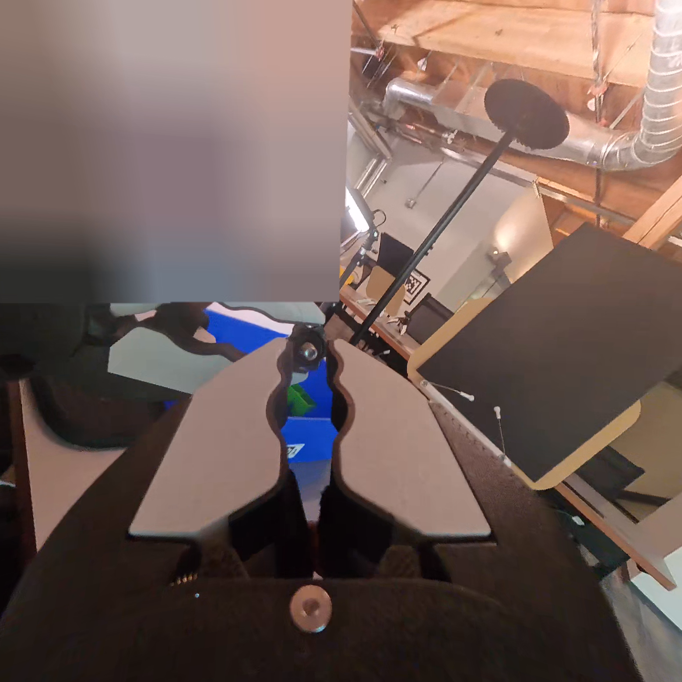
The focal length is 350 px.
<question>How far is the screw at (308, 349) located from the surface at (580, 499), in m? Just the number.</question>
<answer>1.82</answer>
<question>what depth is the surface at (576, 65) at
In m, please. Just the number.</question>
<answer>3.08</answer>
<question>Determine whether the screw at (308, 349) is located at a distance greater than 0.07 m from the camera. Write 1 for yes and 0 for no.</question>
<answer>1</answer>
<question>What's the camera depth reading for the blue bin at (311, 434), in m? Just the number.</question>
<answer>0.45</answer>
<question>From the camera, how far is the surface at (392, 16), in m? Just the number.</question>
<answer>4.33</answer>
